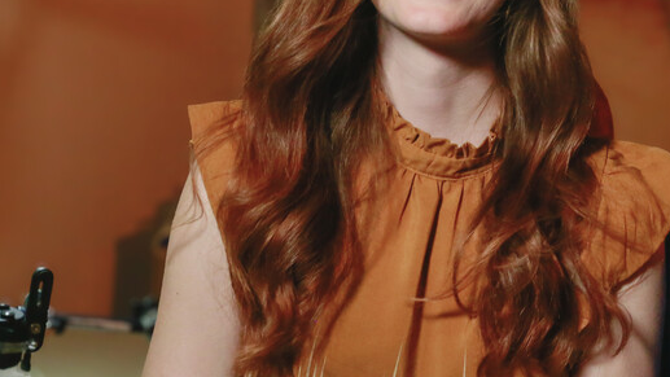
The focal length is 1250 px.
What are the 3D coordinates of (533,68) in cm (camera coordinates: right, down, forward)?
(22, -13, 138)

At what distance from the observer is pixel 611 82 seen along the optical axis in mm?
3328

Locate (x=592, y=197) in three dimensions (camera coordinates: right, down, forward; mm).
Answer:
(284, 10, 1355)

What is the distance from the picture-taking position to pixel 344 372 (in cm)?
133

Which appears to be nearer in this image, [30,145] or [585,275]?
[585,275]

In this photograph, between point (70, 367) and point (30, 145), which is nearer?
point (70, 367)

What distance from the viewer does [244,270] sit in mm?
1311

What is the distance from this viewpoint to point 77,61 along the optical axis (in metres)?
3.28

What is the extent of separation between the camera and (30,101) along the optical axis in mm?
3020

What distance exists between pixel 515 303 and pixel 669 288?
0.89 ft

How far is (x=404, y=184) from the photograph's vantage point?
4.49 feet

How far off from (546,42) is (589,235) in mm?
222

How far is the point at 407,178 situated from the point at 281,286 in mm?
189

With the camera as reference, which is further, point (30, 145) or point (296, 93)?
point (30, 145)

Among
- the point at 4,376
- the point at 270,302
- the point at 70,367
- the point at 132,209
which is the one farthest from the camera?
the point at 132,209

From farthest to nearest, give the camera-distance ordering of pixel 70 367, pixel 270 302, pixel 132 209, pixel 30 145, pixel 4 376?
pixel 132 209 > pixel 30 145 > pixel 70 367 > pixel 4 376 > pixel 270 302

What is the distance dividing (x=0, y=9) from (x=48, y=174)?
1.63 feet

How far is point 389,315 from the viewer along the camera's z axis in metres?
1.33

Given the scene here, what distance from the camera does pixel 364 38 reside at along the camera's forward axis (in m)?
1.42

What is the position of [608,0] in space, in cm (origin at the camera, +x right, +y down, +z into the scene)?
(74, -51, 333)

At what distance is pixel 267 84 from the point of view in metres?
1.37

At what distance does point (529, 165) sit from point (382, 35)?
0.71 ft

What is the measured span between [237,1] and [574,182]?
3.25m
